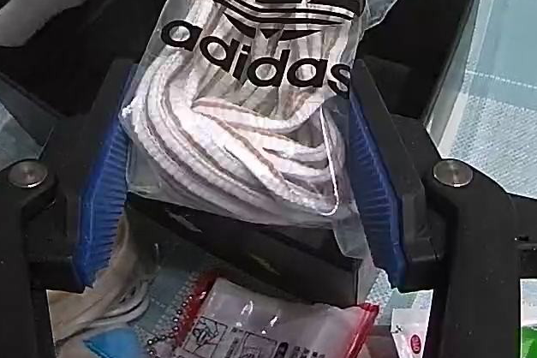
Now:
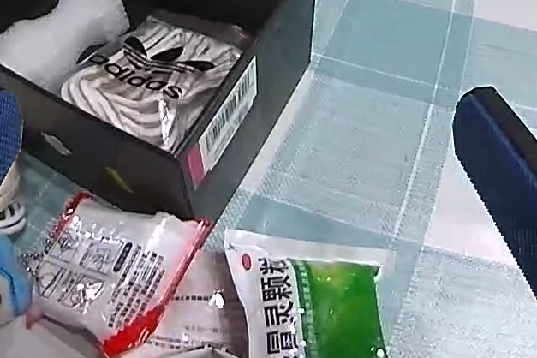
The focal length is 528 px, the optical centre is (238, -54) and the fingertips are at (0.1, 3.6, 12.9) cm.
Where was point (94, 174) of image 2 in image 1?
[231, 250]
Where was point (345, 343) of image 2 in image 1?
out of view
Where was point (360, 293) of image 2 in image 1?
out of view
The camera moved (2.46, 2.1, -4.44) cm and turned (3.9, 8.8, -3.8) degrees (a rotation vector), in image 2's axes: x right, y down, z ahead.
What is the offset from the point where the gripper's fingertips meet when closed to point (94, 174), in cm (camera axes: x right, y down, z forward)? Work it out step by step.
In image 1: (231, 250)
Lens distortion: too large to triangulate
Estimated depth ≈ 19.0 cm
Right of the camera ≈ -5.7 cm
Down from the camera ≈ 9.1 cm
Offset = (right, down, depth) − fingertips = (-5.7, 9.1, 19.0) − (0.1, 3.6, 12.9) = (-5.8, 5.5, 6.1) cm
Is that point where the fingertips would close? no
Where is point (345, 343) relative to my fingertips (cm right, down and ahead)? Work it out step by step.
In image 1: out of view, so can't triangulate
Estimated depth ≈ 13.5 cm
Right of the camera ≈ 3.5 cm
Down from the camera ≈ 13.1 cm
Offset = (right, down, depth) − fingertips = (3.5, 13.1, 13.5) − (0.1, 3.6, 12.9) = (3.4, 9.5, 0.6) cm
Is that point where the fingertips would close? no
